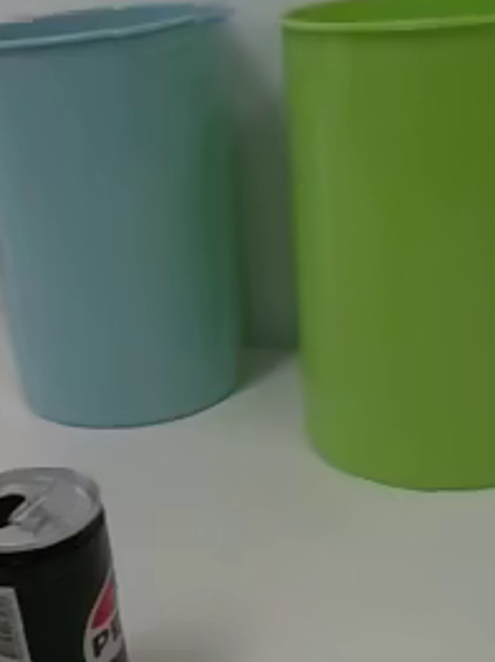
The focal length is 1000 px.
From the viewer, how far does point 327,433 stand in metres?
0.546

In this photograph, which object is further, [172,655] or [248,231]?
[248,231]

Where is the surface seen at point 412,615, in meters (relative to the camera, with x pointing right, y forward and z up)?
(0.071, 0.422, -0.122)

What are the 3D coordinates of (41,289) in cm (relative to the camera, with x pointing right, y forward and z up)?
(-12.0, 58.5, 2.4)

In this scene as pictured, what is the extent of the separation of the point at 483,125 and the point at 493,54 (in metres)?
0.028

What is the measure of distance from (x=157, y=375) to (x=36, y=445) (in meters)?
0.085

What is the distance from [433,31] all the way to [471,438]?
190mm

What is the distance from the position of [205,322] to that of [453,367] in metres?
0.172

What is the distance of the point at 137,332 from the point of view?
1.939 ft

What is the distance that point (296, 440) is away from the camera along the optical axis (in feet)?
1.902

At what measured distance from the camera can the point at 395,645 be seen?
402mm

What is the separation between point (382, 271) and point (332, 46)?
101mm

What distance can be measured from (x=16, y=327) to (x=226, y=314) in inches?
5.10

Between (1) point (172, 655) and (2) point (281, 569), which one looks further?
(2) point (281, 569)

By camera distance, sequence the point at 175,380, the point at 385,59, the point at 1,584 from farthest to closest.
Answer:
the point at 175,380, the point at 385,59, the point at 1,584

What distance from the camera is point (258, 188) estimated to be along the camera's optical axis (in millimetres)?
676

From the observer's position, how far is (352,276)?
497 mm

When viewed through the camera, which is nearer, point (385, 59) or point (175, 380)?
point (385, 59)

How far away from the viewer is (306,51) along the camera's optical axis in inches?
18.61

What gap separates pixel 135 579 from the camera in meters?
0.456

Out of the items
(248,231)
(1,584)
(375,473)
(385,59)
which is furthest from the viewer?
(248,231)

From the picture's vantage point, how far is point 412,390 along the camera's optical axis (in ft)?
1.645

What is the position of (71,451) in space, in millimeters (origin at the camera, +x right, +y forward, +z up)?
(-104, 582, -71)
